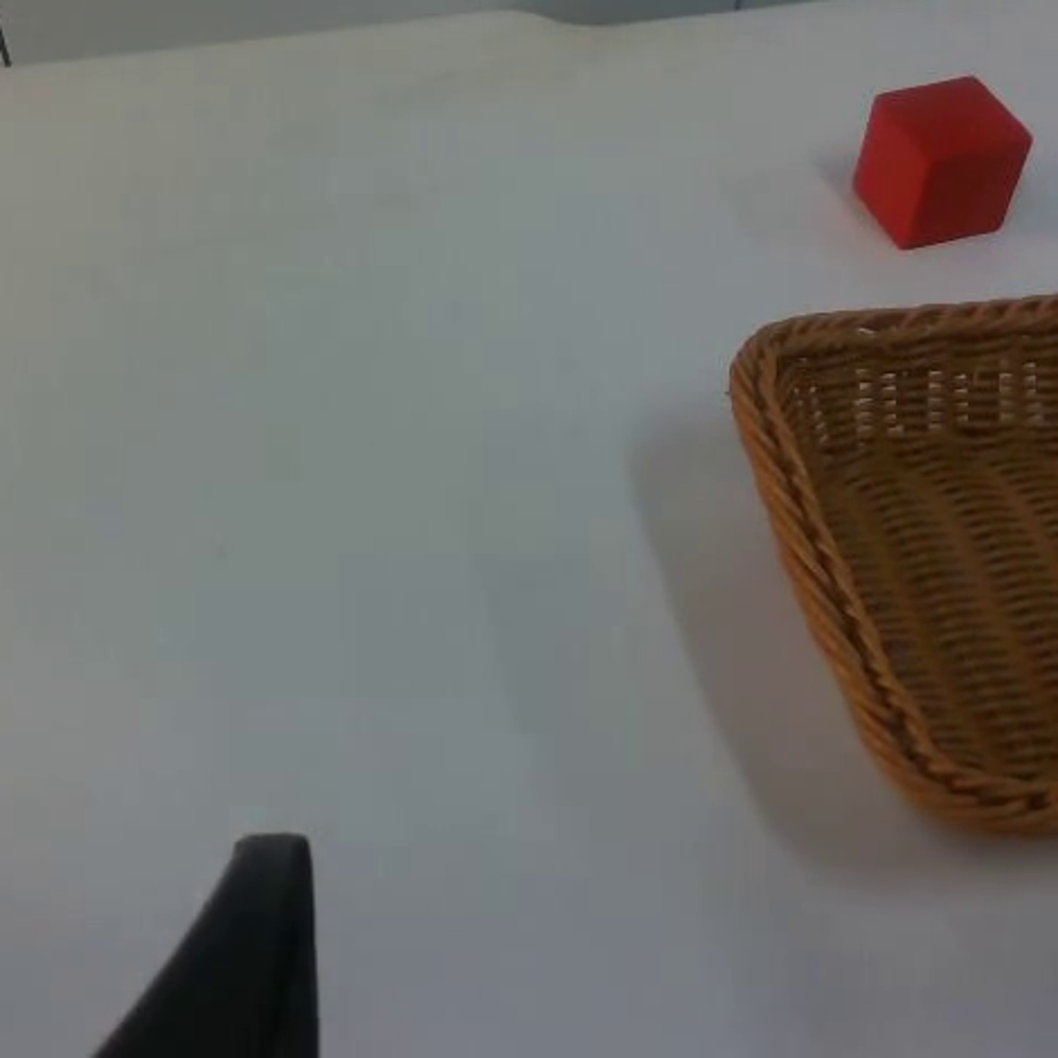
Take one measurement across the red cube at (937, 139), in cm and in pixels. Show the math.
True size ≈ 6.7 cm
Edge pixels: (927, 87), (957, 237)
Apparent size = sqrt((957 - 927)^2 + (237 - 87)^2) = 153 px
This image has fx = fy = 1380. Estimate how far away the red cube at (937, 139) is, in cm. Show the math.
Distance = focal length * true size / apparent size = 1380 * 6.7 / 153 = 60.4 cm
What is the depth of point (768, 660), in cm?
47.3
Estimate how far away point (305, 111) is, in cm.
70.6
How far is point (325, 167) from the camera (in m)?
0.673
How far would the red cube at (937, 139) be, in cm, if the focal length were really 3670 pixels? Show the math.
Distance = focal length * true size / apparent size = 3670 * 6.7 / 153 = 160.7 cm
